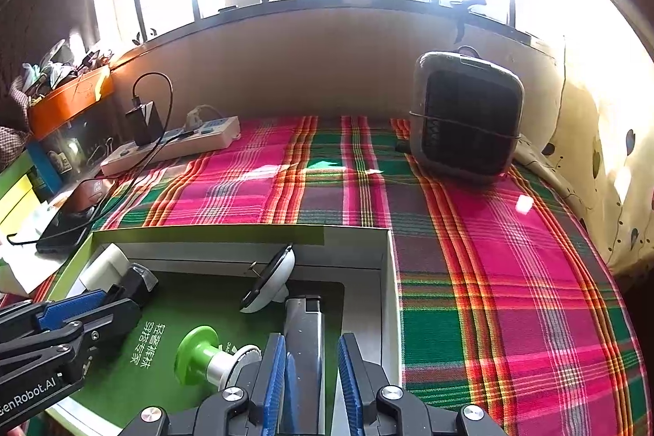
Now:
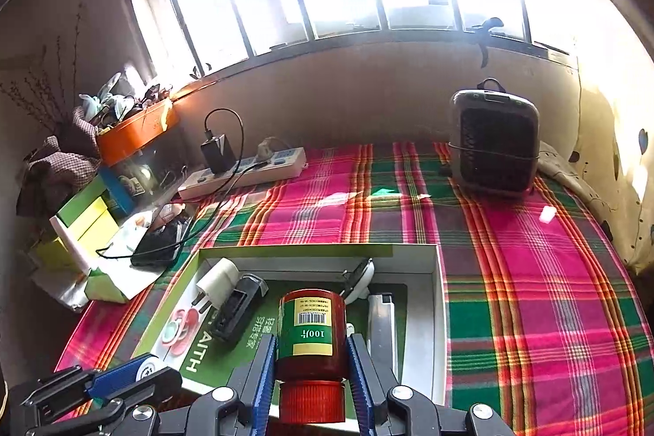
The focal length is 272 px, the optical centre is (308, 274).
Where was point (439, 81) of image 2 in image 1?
[403, 53]
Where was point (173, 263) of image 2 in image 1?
[76, 249]
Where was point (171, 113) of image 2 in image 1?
[107, 82]
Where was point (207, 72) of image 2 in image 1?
[150, 37]
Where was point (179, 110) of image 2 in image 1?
[116, 79]
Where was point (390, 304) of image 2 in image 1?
[317, 314]
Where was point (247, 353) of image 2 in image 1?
[132, 370]
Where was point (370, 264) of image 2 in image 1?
[289, 253]
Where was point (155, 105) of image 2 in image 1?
[91, 72]
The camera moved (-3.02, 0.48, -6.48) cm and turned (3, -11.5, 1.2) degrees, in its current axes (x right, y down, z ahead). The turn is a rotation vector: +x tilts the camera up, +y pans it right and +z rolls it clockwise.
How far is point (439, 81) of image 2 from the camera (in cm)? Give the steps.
Match in image 1: (403, 53)
Lens distortion: too large to triangulate
Depth by eye ≈ 35.0 cm
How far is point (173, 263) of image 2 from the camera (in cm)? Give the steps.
Match in image 1: (76, 249)
Lens distortion: too large to triangulate
Depth by eye ≈ 34.2 cm
